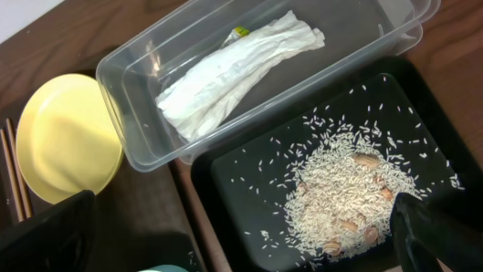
Query: Question for the scene: gripper goes 9.4 cm ahead in its facing direction — is the black tray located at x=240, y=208 still beyond it?
[a] Yes [b] No
Result: a
Query: With 50 cm more along my pointing direction, would I still be short of the white napkin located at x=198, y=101?
[a] Yes [b] No
Result: b
Query: Find the left/right offset of the white napkin relative to the tips of the gripper.
[a] left by 5 cm [b] right by 5 cm
Result: a
